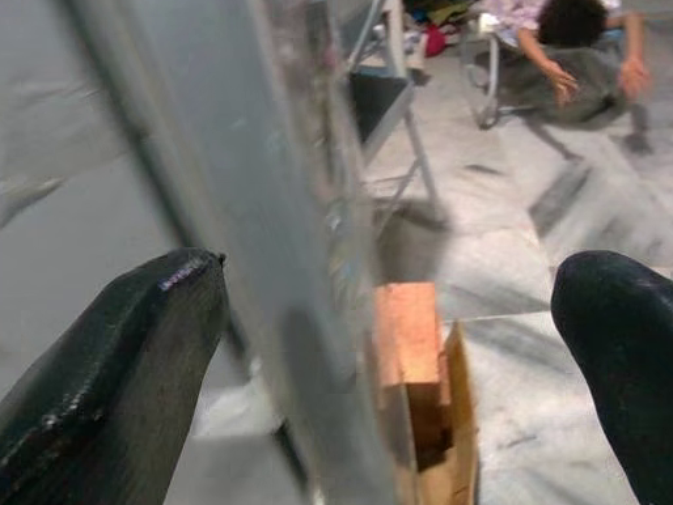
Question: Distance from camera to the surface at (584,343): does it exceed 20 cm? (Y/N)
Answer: N.

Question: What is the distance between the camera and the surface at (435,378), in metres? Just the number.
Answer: 0.764

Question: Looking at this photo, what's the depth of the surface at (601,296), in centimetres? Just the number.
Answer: 8.0

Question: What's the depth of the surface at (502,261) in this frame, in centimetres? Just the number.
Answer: 113.9

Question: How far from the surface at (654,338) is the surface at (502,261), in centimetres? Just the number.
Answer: 111.4

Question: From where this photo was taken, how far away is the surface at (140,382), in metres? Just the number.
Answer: 0.069

